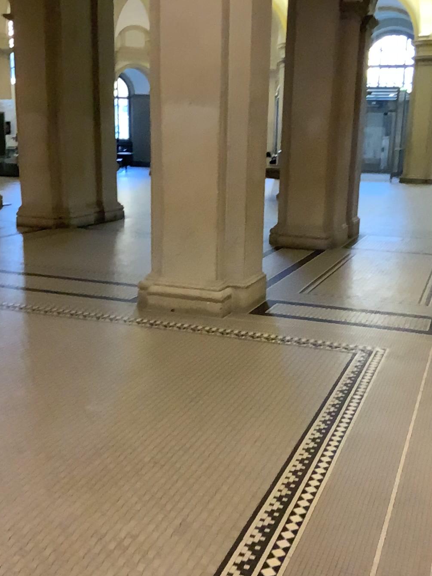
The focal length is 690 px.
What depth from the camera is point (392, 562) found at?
2423 millimetres

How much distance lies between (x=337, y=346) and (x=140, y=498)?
2.38 m

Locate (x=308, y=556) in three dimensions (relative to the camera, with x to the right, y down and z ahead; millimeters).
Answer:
(336, 977, 2463)

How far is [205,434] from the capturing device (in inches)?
137

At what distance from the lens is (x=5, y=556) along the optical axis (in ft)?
7.94

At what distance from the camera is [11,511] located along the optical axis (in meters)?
2.71

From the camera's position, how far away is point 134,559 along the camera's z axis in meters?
2.42

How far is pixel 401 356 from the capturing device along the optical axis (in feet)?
15.2

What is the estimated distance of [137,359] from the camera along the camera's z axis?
458 cm

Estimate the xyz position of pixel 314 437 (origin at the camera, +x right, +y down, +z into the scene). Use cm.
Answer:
(50, 76, 346)

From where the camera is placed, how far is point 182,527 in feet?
8.65

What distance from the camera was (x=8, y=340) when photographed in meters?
4.87

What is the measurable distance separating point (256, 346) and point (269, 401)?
100 centimetres

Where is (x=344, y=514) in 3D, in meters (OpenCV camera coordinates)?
(0.52, 0.92, 2.74)
